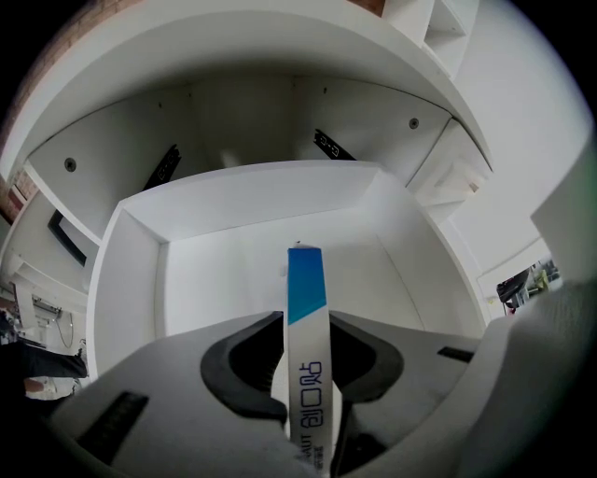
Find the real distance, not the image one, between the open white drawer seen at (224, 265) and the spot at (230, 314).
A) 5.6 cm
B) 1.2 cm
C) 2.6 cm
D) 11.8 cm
A

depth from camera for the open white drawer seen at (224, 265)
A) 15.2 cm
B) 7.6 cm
A

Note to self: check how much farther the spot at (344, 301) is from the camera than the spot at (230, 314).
2.2 cm

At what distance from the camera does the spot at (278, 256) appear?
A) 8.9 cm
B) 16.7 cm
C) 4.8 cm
B

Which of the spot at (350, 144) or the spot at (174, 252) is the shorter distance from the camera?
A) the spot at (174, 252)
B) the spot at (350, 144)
A

